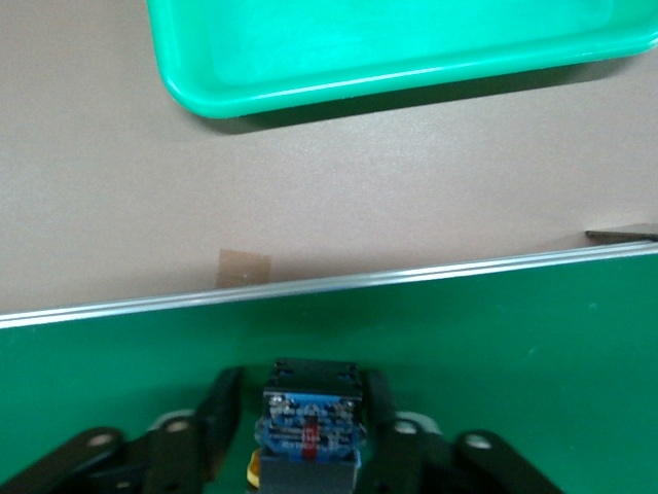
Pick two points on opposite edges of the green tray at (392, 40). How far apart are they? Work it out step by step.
Physical size ≈ 21.6 cm
Edge pixels: (156, 59), (608, 59)
Size in pixels = 608 - 156 = 452 px
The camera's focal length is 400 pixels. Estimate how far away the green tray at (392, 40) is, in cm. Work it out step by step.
Depth = focal length * physical size / size in pixels = 400 * 21.6 / 452 = 19.1 cm
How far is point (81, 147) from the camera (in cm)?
22.0
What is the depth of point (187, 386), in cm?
15.8
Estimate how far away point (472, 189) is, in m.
0.217
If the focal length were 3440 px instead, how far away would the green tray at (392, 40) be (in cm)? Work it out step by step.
Depth = focal length * physical size / size in pixels = 3440 * 21.6 / 452 = 164.4 cm
